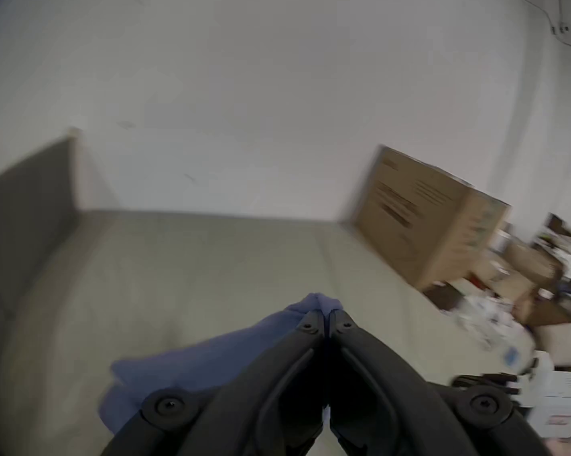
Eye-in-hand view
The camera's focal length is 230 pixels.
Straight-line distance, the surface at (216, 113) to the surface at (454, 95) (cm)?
145.0

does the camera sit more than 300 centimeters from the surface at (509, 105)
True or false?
False.

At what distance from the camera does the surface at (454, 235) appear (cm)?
74.6

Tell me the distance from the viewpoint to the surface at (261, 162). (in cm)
101.7

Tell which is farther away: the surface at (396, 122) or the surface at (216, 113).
surface at (396, 122)

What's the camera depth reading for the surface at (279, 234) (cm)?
105.1

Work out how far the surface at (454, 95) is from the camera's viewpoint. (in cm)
103.8

